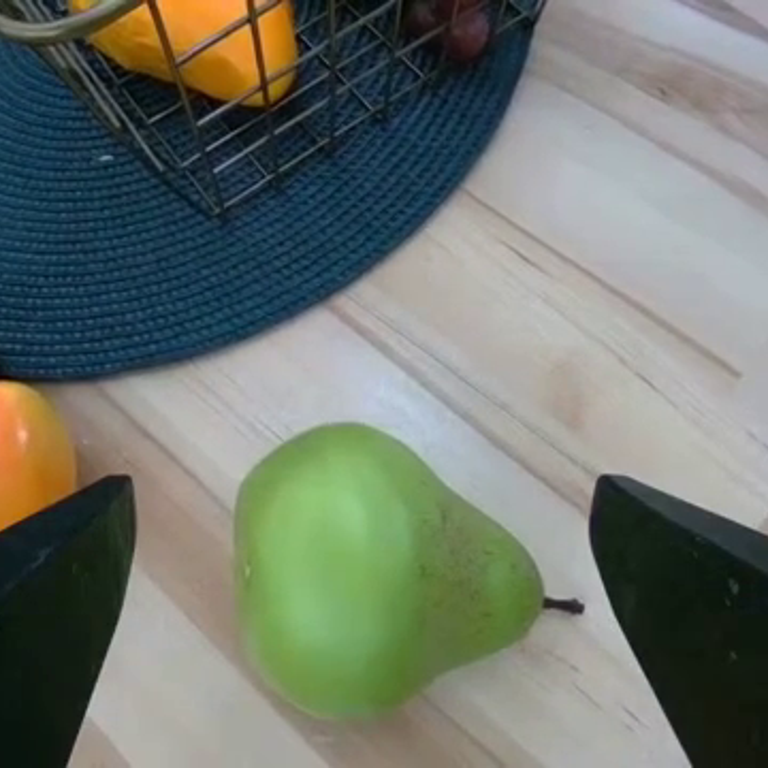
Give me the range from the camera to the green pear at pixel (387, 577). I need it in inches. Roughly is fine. Approximately 6 inches.
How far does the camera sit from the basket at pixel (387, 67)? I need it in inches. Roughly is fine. Close to 10 inches.
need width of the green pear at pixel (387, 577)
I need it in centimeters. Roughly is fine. My estimate is 7 centimeters.
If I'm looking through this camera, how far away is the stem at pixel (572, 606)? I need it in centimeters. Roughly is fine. About 21 centimeters from the camera.
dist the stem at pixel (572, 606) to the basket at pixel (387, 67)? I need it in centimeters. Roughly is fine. ~20 centimeters
